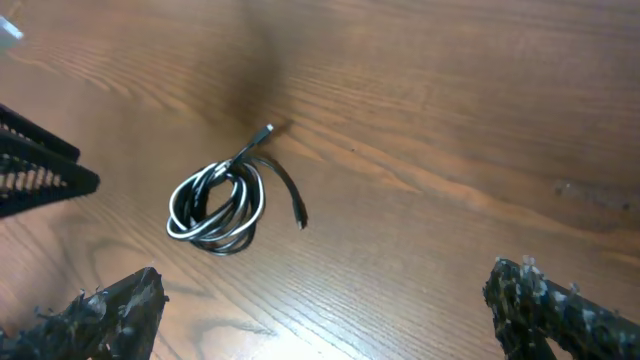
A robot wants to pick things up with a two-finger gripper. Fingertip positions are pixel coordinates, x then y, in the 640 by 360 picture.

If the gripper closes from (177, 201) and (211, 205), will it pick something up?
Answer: Yes

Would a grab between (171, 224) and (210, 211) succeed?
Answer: Yes

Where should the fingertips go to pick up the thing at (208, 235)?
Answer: [[207, 259], [224, 198]]

